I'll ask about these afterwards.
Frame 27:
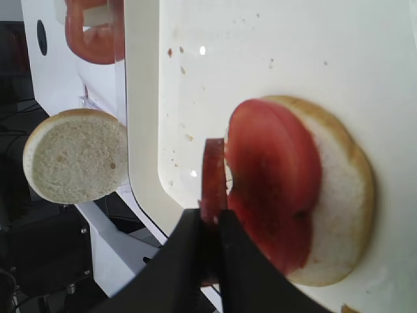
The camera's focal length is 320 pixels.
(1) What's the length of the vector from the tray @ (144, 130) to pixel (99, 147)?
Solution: Around 53 millimetres.
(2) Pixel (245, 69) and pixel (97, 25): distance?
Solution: It's about 140 millimetres.
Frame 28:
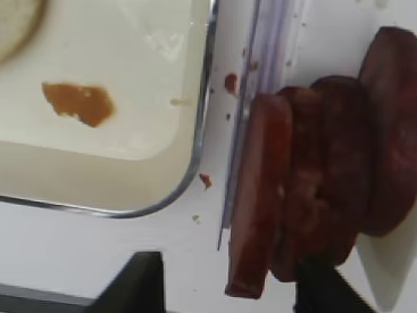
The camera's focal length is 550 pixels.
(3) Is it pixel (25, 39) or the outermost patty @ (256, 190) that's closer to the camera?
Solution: The closer one is the outermost patty @ (256, 190).
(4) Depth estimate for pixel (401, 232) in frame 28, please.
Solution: That's 156 millimetres.
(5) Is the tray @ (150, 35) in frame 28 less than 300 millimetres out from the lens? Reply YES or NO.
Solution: YES
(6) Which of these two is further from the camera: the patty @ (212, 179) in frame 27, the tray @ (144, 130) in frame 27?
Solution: The tray is more distant.
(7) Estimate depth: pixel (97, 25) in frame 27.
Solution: 249 millimetres.
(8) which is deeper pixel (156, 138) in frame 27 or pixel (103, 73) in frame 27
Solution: Pixel (103, 73) in frame 27 is the more distant one.
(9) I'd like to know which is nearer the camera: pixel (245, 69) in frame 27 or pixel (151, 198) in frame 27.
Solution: Pixel (245, 69) in frame 27 is closer to the camera.
